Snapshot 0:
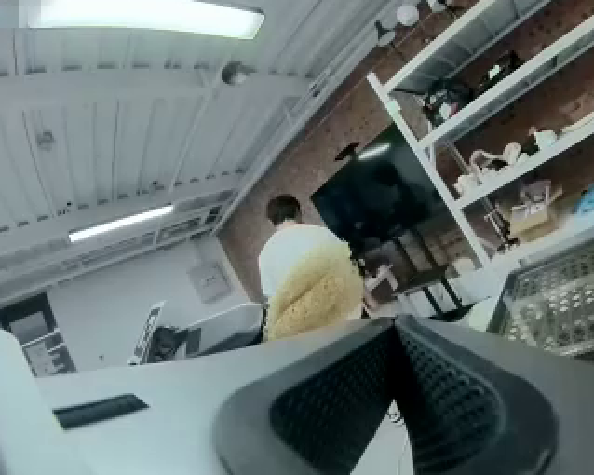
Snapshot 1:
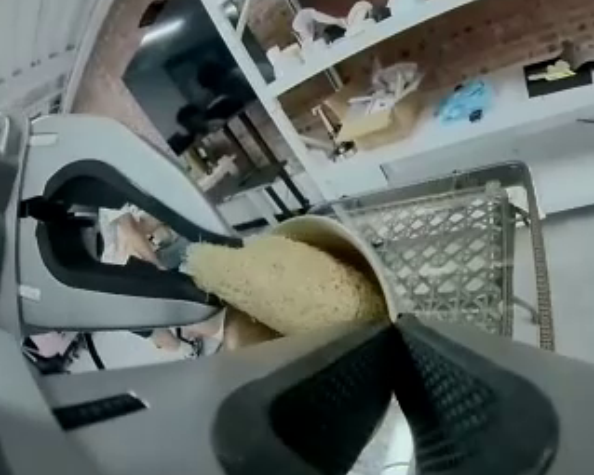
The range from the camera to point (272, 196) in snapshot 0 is 3.6 meters.
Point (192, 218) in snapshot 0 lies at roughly 4.6 meters from the camera.
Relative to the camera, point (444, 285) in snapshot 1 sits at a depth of 0.4 meters.
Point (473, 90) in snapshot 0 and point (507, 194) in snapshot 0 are 0.8 meters apart.
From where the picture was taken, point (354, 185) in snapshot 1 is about 1.8 meters away.
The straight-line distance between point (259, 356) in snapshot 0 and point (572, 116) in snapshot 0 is 1.5 meters.
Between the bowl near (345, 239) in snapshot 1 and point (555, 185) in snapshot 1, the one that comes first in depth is the bowl near (345, 239) in snapshot 1.
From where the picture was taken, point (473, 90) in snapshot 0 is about 1.1 meters away.
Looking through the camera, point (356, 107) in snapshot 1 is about 1.0 meters away.
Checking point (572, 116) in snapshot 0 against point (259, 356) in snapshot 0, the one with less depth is point (259, 356) in snapshot 0.
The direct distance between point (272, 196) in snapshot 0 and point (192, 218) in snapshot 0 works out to 1.7 meters.
